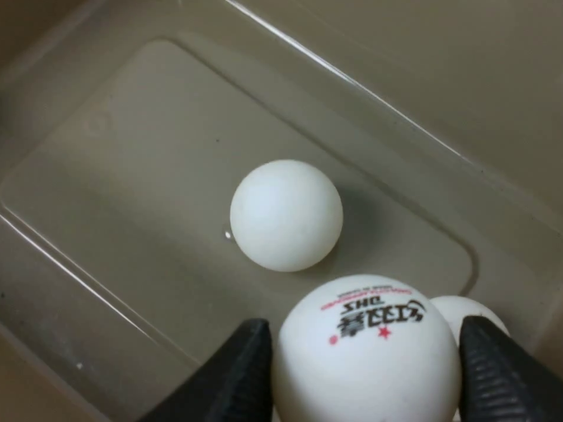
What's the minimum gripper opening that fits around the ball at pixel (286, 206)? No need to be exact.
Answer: Roughly 4 centimetres.
